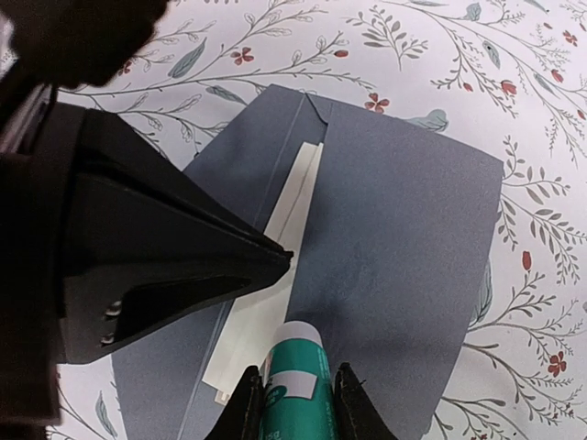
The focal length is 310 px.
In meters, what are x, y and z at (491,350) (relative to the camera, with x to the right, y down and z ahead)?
(0.094, 0.063, 0.120)

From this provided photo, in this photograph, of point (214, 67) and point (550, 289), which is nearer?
point (550, 289)

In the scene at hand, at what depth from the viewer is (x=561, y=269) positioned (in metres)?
0.123

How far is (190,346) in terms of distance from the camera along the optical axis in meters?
0.134

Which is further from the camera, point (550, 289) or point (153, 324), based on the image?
point (550, 289)

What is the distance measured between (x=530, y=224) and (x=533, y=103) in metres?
0.078

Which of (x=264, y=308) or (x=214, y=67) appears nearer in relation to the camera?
(x=264, y=308)

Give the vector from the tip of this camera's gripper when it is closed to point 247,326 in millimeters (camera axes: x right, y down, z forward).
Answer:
(-23, -3, 41)

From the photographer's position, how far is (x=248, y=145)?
15.3 cm

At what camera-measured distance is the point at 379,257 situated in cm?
13.4

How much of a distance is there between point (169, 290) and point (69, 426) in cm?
15.2

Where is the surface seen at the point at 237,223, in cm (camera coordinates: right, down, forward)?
(-1.7, 0.2, 9.3)

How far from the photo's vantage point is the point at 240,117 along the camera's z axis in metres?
0.157

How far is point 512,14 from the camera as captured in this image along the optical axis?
15.8cm

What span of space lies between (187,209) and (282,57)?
12.7 centimetres

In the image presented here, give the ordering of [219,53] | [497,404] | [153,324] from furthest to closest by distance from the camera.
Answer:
[219,53]
[497,404]
[153,324]

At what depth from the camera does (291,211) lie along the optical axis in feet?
0.471

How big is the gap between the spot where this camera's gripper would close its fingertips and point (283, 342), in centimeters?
1.6

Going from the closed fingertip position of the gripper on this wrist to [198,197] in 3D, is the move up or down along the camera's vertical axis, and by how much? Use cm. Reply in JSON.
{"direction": "up", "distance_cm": 5.8}

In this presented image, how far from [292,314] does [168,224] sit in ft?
0.271

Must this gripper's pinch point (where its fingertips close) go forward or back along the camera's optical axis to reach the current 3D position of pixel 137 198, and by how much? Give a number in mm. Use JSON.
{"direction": "back", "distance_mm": 31}

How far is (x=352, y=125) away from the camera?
0.150m

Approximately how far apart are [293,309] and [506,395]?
11.9 centimetres

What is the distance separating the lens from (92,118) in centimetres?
6.3

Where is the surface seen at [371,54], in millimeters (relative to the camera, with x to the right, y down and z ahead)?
(44, -93, 159)

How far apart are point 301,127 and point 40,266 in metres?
0.133

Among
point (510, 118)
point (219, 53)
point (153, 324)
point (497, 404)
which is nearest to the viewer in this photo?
point (153, 324)
